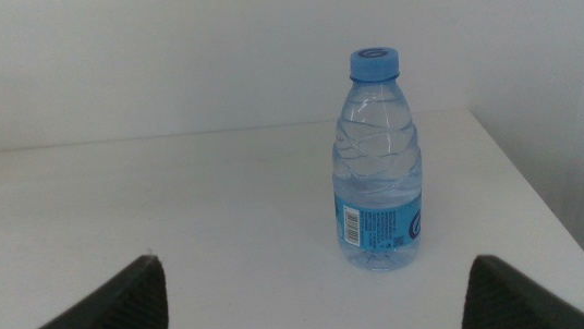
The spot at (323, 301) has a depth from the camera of 36 cm.
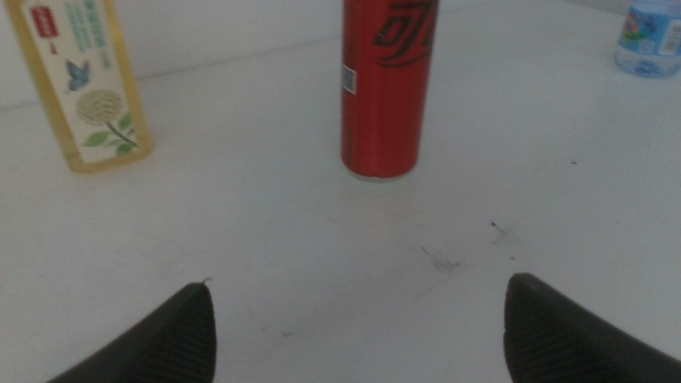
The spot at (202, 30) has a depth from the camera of 51 cm.
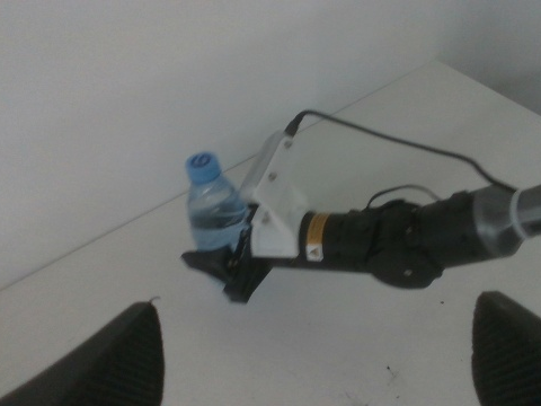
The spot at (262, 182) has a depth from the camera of 44 cm.
